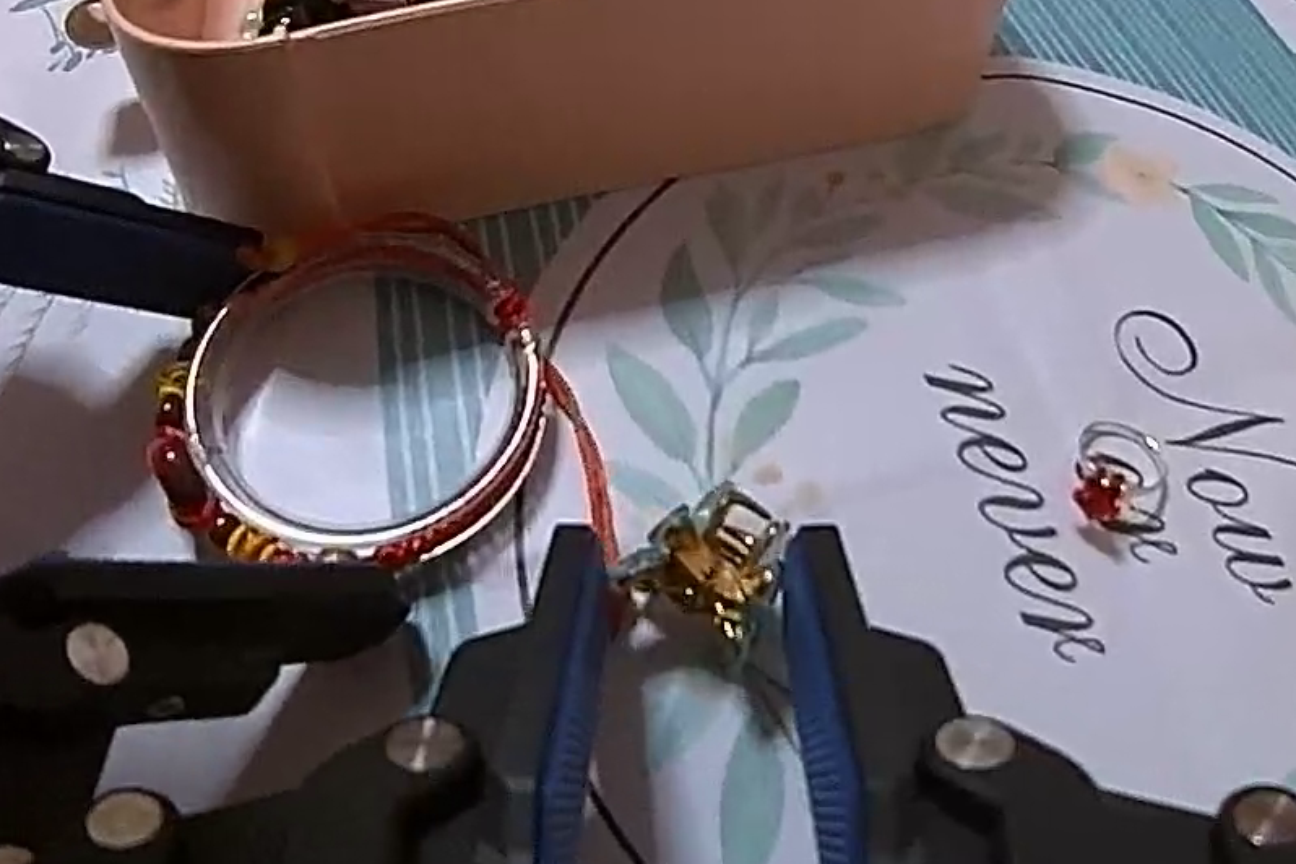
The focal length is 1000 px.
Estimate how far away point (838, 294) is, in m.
0.170
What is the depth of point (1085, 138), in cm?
19.8
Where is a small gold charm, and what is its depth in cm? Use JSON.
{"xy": [710, 557], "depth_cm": 12.9}
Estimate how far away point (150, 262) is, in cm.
14.1
